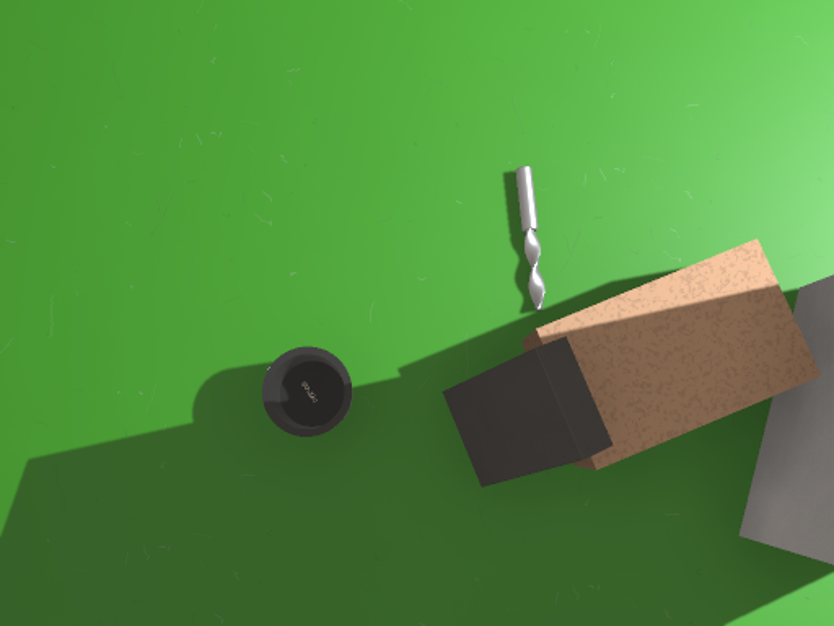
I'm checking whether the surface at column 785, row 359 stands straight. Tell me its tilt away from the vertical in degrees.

around 90°

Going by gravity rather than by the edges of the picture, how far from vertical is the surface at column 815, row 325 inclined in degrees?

around 0°

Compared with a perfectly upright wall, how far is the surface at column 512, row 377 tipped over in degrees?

around 30°

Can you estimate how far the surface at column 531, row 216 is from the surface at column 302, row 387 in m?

around 0.128 meters

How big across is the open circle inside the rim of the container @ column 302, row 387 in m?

around 0.031 meters

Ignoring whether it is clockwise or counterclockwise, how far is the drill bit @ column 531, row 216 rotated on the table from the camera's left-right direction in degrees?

around 85°

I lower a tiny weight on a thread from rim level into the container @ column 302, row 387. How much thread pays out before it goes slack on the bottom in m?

around 0.021 meters

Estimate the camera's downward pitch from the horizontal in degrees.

around 82°

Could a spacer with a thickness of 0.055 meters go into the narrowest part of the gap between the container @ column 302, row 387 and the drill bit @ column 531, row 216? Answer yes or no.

yes

